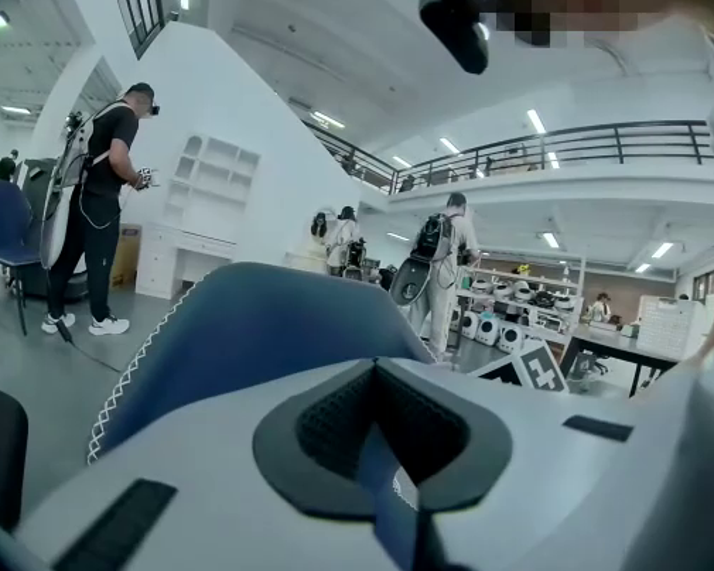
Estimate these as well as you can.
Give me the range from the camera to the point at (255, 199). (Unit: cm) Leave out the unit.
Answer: 237.0
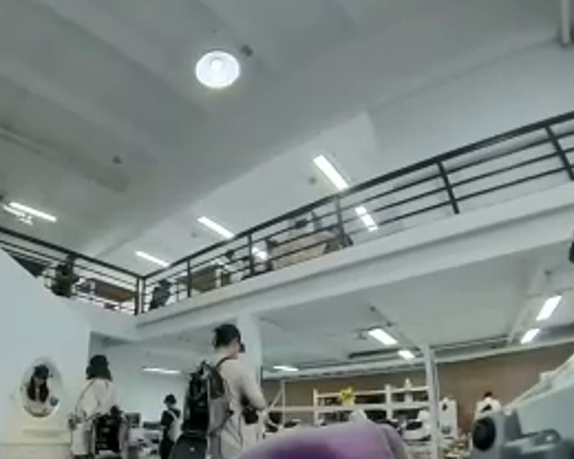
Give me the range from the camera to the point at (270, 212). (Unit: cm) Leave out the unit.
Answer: 742.2
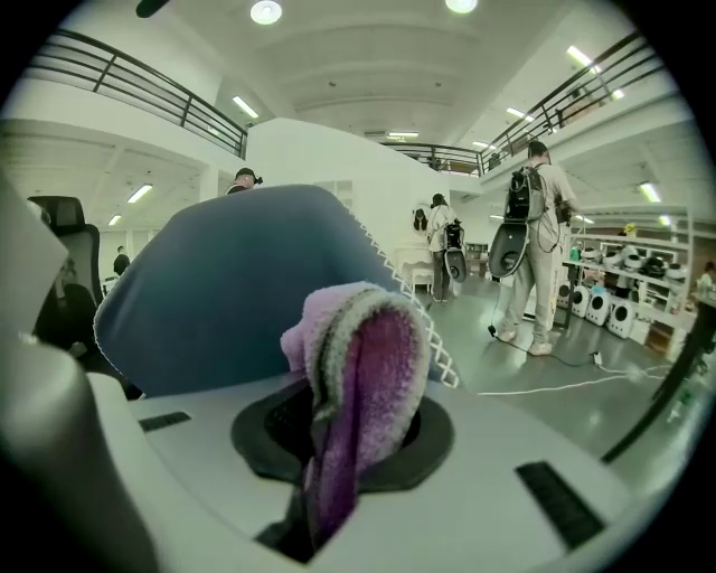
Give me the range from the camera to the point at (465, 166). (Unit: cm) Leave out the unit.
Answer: 363.6
